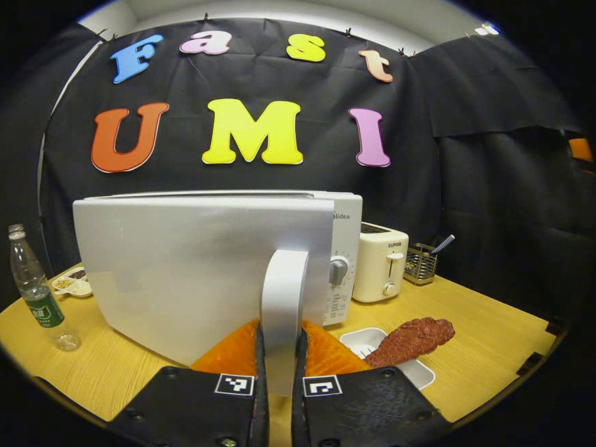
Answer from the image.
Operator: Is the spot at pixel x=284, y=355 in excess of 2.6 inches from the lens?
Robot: yes
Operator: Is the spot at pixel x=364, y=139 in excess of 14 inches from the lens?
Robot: yes
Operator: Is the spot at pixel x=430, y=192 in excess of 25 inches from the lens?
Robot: yes
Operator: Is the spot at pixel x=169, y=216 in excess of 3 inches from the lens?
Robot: yes
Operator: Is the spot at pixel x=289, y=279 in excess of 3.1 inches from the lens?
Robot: yes
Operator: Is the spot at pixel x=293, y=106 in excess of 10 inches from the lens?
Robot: yes
